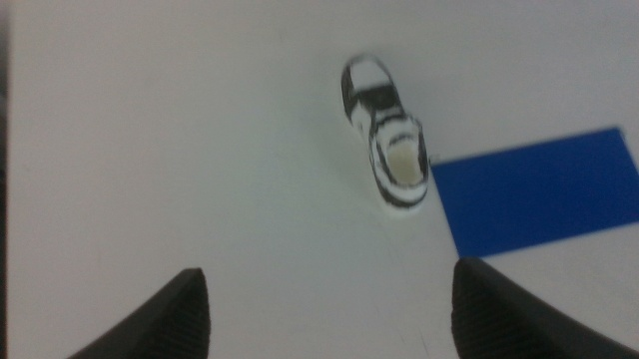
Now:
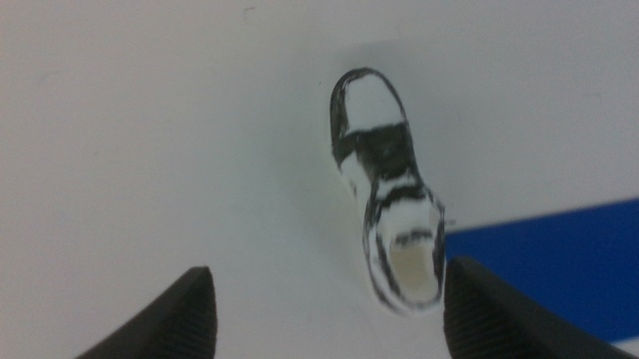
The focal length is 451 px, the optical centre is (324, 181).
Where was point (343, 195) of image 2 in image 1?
[356, 144]
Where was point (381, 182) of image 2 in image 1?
[377, 111]
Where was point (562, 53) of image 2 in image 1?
[505, 41]
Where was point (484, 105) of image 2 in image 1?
[452, 78]
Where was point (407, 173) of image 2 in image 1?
[395, 105]
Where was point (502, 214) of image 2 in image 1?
[473, 150]
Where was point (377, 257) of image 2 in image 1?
[379, 161]
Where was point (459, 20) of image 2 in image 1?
[428, 26]
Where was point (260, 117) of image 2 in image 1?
[294, 96]
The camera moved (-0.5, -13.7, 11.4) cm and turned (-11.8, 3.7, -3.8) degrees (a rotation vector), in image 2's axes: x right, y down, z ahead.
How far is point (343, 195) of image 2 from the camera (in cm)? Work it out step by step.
Same point in image 1: (356, 144)
Lens distortion: small
Without the rotation = (356, 144) rotated by (11.8, -3.7, 3.8) degrees = (333, 49)
Shift in y = 49 - 195 = -146 px
Pixels from centre = 49 - 181 = -132 px
Depth = (focal length * move down - pixels from centre * move ahead) / shift = (451 * (-13.7) - (-132) * 11.4) / (-146) = (-6178.7 - (-1504.8)) / (-146) = -4673.9 / (-146) = 32.0 cm
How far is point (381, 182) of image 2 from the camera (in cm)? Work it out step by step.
Same point in image 1: (377, 111)
Lens distortion: small
Without the rotation = (377, 111) rotated by (11.8, -3.7, 3.8) degrees = (358, 15)
Shift in y = 15 - 182 = -167 px
Pixels from centre = 15 - 181 = -166 px
Depth = (focal length * move down - pixels from centre * move ahead) / shift = (451 * (-13.7) - (-166) * 11.4) / (-167) = (-6178.7 - (-1892.4)) / (-167) = -4286.3 / (-167) = 25.7 cm
